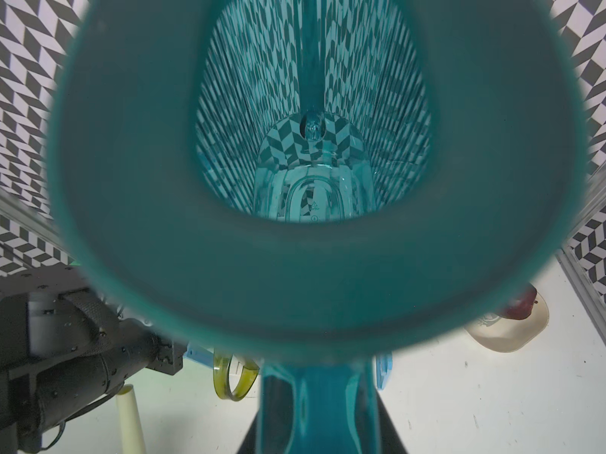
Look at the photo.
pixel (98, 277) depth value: 2 inches
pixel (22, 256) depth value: 21 inches
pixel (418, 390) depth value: 16 inches
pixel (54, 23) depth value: 11 inches
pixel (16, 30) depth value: 11 inches
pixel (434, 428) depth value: 15 inches
